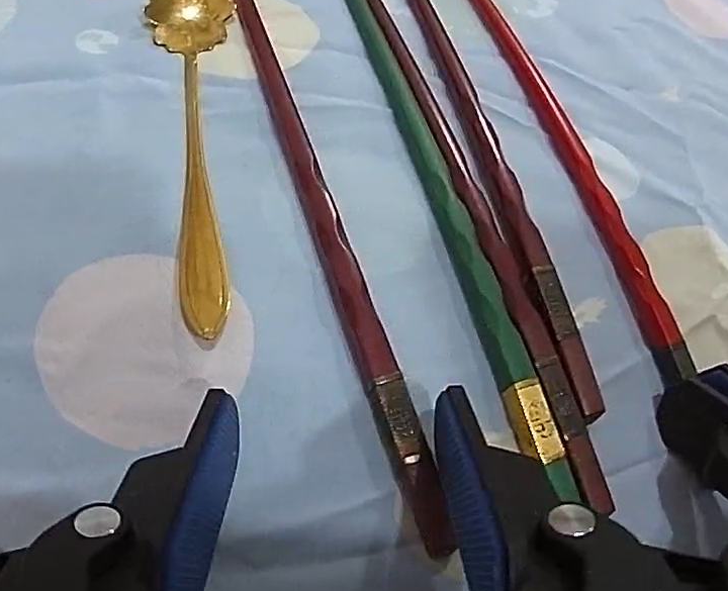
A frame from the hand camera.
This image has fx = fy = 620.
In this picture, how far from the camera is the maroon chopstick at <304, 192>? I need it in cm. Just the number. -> 15.5
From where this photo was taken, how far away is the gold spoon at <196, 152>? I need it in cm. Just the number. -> 15.7
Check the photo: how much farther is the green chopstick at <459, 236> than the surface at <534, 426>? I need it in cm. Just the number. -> 2.2
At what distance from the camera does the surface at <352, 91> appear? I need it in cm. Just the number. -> 17.7
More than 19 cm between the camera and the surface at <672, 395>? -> No
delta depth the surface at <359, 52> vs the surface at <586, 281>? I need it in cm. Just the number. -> 2.5
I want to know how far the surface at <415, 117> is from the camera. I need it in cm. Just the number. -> 17.2
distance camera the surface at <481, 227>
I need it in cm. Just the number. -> 15.8
